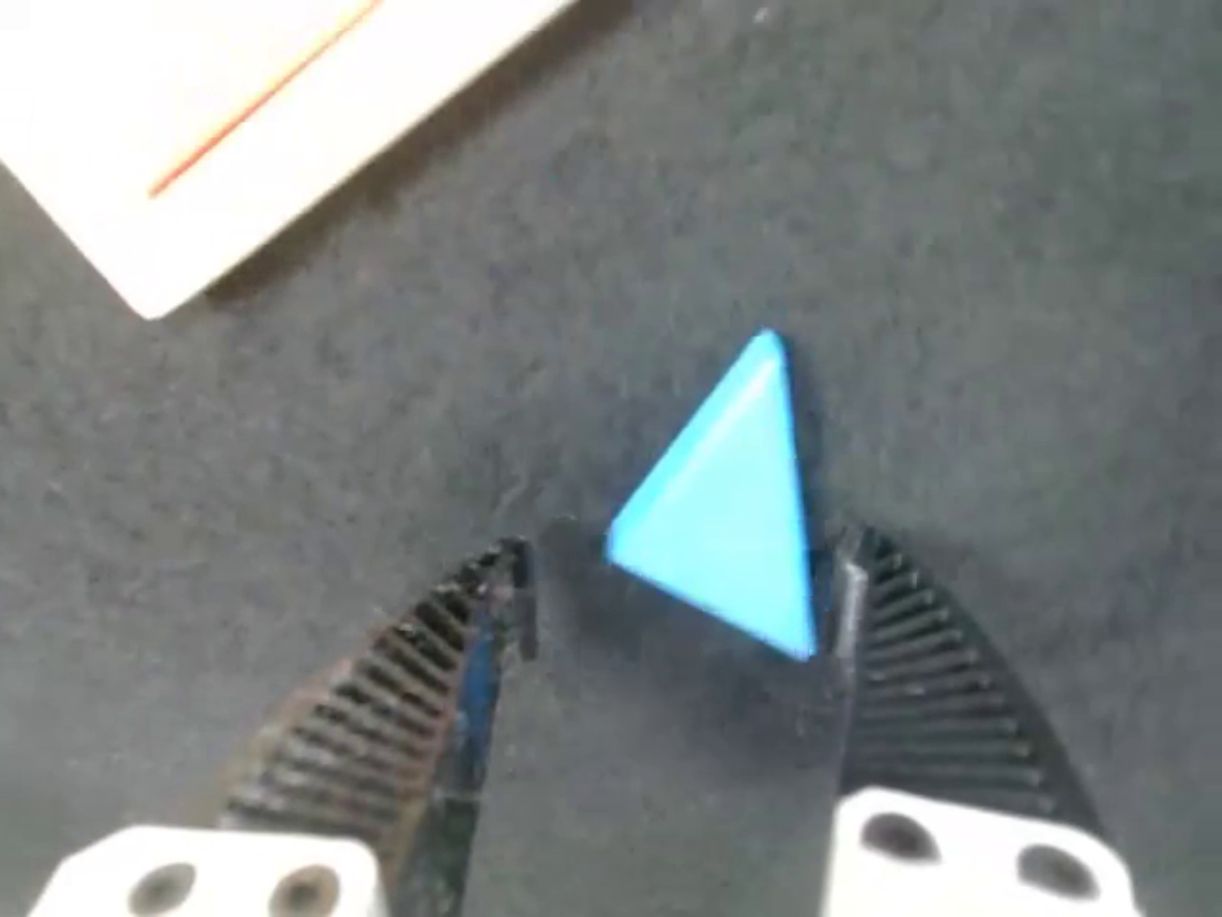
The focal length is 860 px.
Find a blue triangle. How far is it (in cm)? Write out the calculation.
Pixel: (726, 501)
Endpoints: (623, 507), (802, 494)
Size in pixels = √((802 − 623)² + (507 − 494)²) = 179 px
Physical size ≈ 2.5 cm
Depth = focal length × physical size ÷ size in pixels = 860 × 2.5 ÷ 179 = 12.0 cm
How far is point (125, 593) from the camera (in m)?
0.14
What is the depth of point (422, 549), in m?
0.13
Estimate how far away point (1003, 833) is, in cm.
7.6
